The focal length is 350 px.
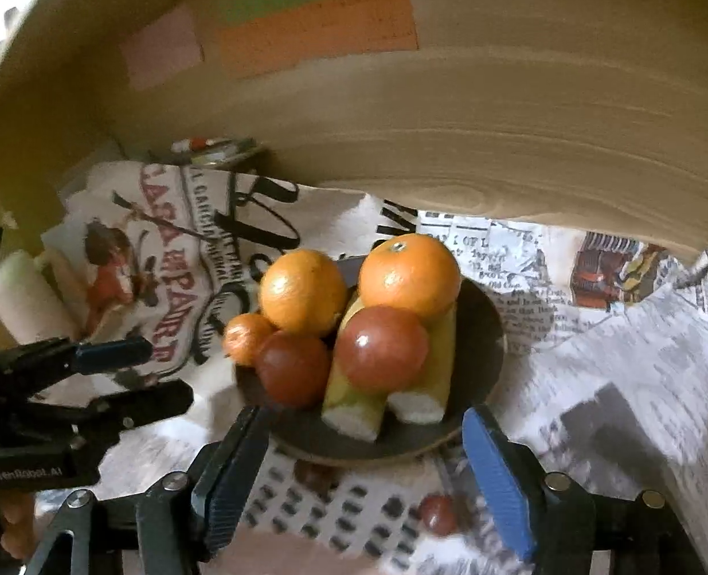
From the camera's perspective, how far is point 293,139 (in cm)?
35.6

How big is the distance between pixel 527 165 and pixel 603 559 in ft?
1.006

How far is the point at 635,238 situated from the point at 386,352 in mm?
293

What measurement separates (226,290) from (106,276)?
171 millimetres

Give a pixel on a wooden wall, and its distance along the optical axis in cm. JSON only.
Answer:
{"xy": [489, 117], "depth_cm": 26.9}

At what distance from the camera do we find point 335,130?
13.14 inches

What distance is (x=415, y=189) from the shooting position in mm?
344

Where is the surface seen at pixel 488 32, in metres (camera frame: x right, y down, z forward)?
(0.105, -0.212, 0.219)

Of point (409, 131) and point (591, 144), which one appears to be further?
point (409, 131)

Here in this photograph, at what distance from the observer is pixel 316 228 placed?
34.2 centimetres

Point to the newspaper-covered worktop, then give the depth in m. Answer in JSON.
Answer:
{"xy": [661, 375], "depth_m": 0.188}

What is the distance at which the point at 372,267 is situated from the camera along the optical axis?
8.36 inches

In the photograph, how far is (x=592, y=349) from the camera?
0.225 meters

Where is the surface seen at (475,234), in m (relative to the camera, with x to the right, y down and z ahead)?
(0.119, -0.054, 0.334)

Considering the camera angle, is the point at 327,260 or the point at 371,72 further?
the point at 371,72

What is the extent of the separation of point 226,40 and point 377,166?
0.222m

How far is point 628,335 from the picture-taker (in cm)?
22.9

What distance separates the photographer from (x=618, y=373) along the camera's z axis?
0.199 metres

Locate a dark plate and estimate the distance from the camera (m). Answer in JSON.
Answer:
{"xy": [480, 340], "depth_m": 0.231}

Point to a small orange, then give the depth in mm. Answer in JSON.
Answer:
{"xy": [248, 337], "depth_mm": 229}

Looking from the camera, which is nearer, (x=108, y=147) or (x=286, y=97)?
(x=286, y=97)
